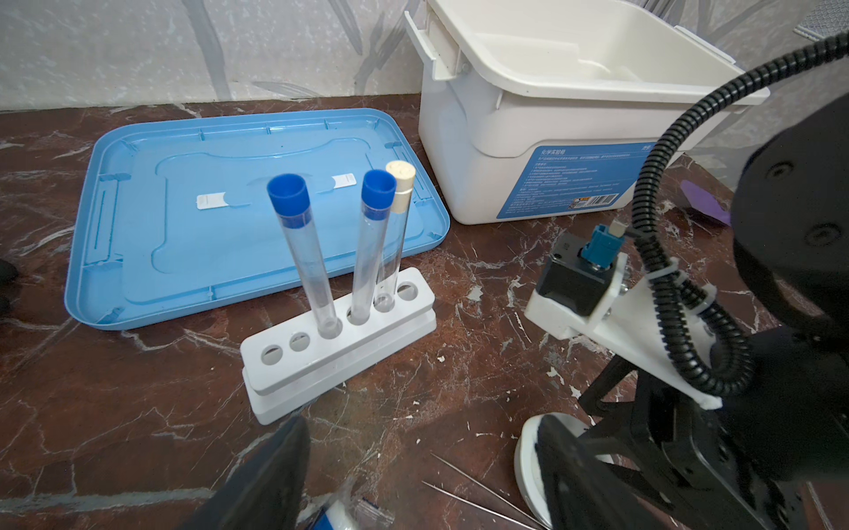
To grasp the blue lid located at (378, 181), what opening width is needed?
0.015m
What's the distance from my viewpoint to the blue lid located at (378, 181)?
0.139m
